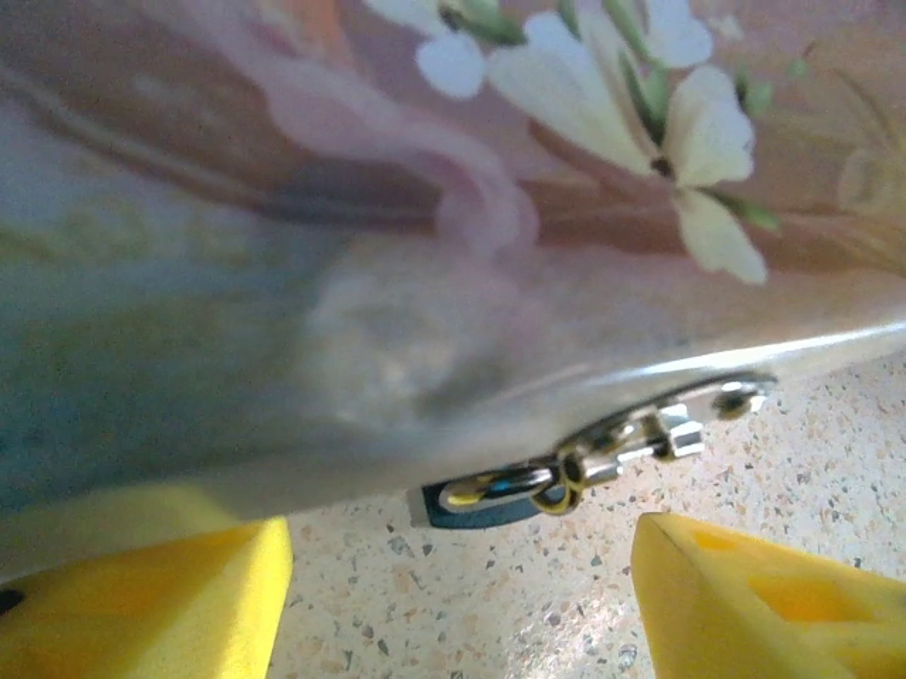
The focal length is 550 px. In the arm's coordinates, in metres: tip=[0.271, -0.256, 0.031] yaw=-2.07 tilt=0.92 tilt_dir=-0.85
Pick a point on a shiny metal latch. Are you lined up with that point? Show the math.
Shiny metal latch: at (667, 427)
Where the gripper would land if lowered vertically: (418, 543)
Offset right in the picture ≈ -0.005 m (measured in the arm's xy plane; from this camera angle, the point appears right of the landing spot)
Offset up in the picture ≈ 0.007 m
Picture right, in the arm's axes = (cos(yaw), sin(yaw)) = (cos(-2.07), sin(-2.07)) = (-0.479, -0.878)
Picture up, in the arm's axes = (-sin(yaw), cos(yaw)) = (0.878, -0.479)
Move = offset right × picture right + offset up × picture up = -0.005 × (-0.479, -0.878) + 0.007 × (0.878, -0.479) = (0.009, 0.001) m
Goal = tip + move = (0.271, -0.256) + (0.009, 0.001) = (0.280, -0.255) m
Length of the move = √(0.009² + 0.001²) = 0.009 m
Lined up (within 0.02 m)? 0.009 < 0.02, so yes
